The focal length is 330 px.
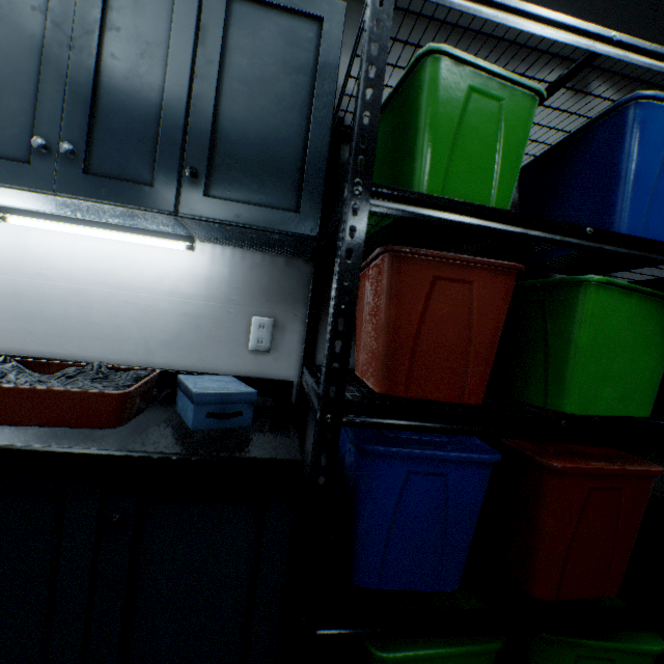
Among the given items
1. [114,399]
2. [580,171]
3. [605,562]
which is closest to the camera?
[114,399]

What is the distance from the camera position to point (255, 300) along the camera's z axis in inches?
49.9

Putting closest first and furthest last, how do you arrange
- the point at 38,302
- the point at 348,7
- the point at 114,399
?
the point at 114,399 < the point at 38,302 < the point at 348,7

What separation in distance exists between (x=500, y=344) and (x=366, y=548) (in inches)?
28.8

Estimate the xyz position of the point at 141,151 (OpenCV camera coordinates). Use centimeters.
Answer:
(-52, -49, 91)

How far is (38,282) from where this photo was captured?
1146 mm

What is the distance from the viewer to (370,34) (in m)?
0.70

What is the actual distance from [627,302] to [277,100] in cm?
113

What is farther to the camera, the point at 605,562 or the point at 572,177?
the point at 572,177

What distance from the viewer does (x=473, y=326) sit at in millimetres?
836

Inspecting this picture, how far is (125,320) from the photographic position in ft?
3.92

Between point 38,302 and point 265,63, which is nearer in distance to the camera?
point 265,63

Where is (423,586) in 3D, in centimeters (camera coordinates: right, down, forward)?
(23, 63, 83)

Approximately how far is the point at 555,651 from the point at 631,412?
0.69 m

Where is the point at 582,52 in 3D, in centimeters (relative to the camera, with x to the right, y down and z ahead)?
(106, -118, 140)

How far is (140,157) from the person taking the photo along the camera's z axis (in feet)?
2.97

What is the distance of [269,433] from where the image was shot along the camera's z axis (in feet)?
2.84

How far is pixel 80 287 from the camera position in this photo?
117cm

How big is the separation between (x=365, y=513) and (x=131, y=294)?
3.49ft

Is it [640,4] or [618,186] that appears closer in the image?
[618,186]

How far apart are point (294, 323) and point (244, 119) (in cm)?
68

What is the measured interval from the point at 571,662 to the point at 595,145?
1418 millimetres

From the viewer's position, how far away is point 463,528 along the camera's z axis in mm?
817
